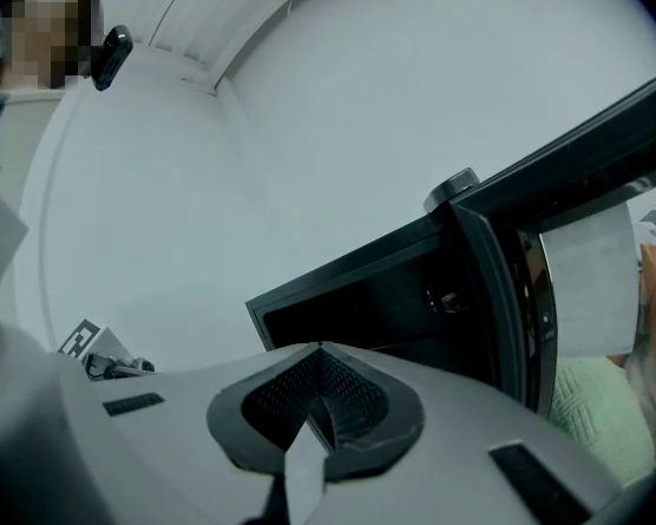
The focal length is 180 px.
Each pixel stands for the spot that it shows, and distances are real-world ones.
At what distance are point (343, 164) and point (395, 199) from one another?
250 mm

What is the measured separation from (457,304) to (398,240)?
0.358 feet

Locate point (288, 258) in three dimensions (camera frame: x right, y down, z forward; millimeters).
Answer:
(-193, -17, 860)

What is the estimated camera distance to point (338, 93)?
59.4cm

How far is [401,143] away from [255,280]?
30.61 inches

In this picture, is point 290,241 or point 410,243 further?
point 290,241

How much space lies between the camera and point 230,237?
715 millimetres

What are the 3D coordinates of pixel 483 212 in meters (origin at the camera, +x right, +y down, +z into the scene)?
(0.090, -0.028, 0.083)

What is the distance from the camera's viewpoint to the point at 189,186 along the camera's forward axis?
62.9 cm

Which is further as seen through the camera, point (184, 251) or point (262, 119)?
point (262, 119)

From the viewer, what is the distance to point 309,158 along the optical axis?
71.7 centimetres

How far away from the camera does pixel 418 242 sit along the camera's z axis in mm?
157

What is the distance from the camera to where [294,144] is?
0.74 meters

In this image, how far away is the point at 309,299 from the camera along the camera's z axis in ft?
0.77

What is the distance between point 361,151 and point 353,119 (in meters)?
0.15

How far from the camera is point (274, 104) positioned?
2.489 ft

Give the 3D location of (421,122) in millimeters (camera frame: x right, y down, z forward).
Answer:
(325, -479, 480)

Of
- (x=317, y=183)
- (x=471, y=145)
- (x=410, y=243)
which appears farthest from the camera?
(x=317, y=183)

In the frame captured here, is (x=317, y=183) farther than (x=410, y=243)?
Yes

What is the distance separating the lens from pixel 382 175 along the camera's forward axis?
58.6 centimetres

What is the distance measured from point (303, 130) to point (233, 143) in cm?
57.5

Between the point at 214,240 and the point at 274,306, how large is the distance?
55.7 centimetres

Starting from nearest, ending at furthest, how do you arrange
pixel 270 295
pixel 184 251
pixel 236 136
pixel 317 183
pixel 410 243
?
pixel 410 243 < pixel 270 295 < pixel 184 251 < pixel 317 183 < pixel 236 136
